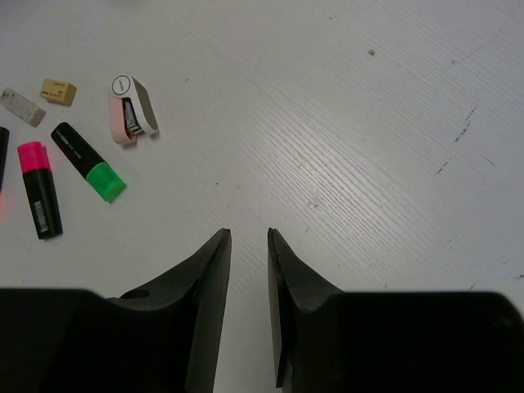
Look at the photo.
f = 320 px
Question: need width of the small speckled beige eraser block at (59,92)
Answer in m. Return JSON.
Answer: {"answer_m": 0.024}

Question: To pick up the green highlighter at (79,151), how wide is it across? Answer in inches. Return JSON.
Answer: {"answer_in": 1.0}

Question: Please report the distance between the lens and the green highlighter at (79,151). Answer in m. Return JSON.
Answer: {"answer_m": 0.329}

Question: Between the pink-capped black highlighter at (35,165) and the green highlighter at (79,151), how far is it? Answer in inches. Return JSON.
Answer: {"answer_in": 2.1}

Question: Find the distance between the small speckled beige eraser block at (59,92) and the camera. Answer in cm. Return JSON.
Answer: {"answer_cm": 34.7}

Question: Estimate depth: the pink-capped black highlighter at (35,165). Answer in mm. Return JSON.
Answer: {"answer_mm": 336}

